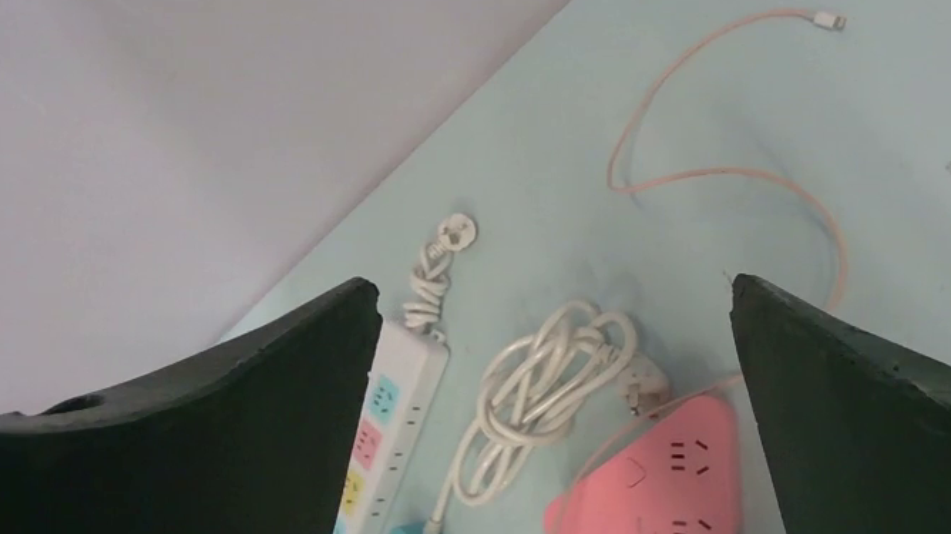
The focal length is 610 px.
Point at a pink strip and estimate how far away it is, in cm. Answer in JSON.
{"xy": [668, 483], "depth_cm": 35.0}
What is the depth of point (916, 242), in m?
0.338
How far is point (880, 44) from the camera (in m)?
0.379
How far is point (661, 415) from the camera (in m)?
0.393
